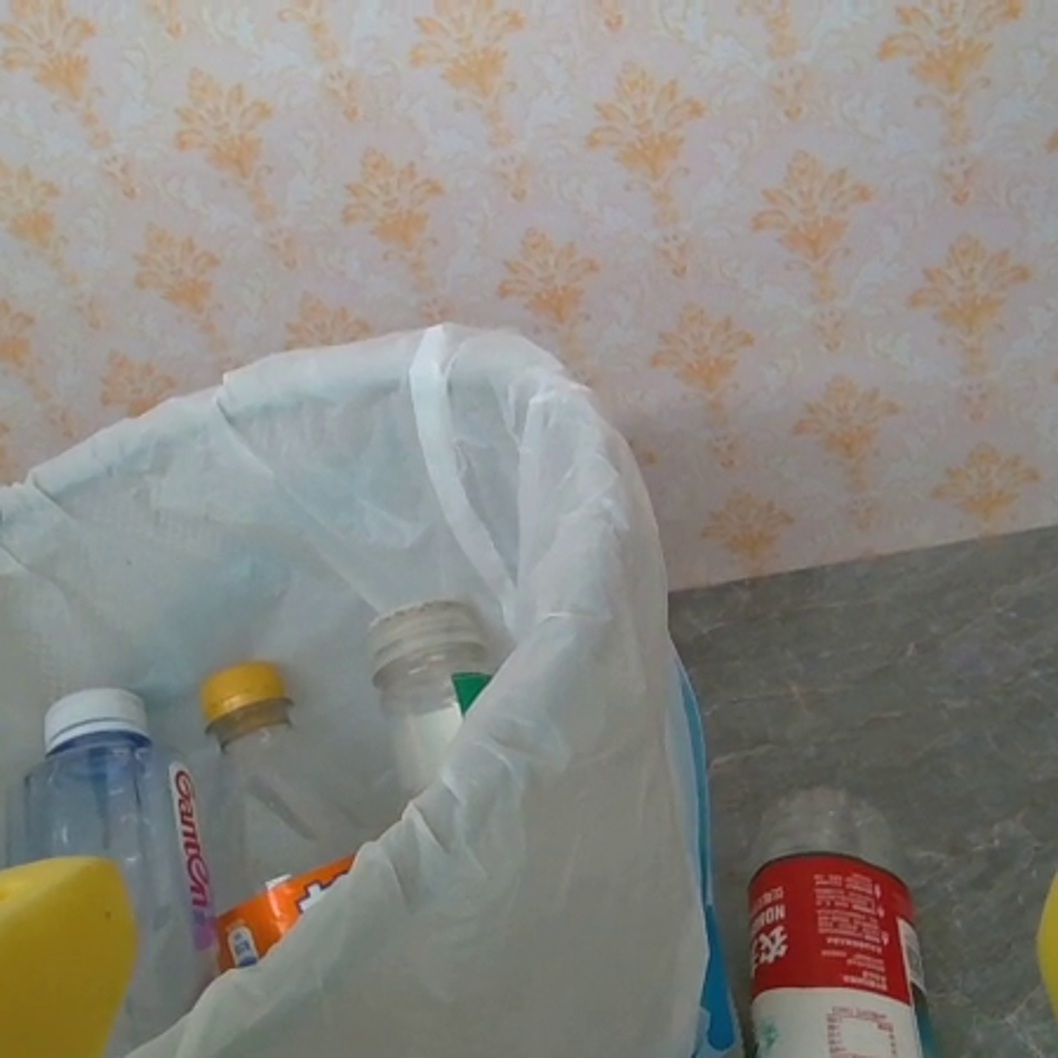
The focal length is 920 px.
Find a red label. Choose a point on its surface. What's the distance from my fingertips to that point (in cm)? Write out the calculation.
Where the fingertips would meet: at (587, 902), depth: about 9.3 cm
Red label: at (826, 911), depth: about 33.3 cm
Forward = object depth - fingertip depth = 33.3 - 9.3 = 24.0 cm
Right of the fingertips: about 8.8 cm
Down from the fingertips: about 9.4 cm
Straight-line distance = sqrt(forward^2 + right^2 + down^2) = sqrt(24.0^2 + 8.8^2 + 9.4^2) = 27.2 cm
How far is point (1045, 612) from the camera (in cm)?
49.8
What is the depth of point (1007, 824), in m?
0.407
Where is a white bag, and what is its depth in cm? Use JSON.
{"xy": [509, 969], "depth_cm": 13.0}
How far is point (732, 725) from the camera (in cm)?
50.5
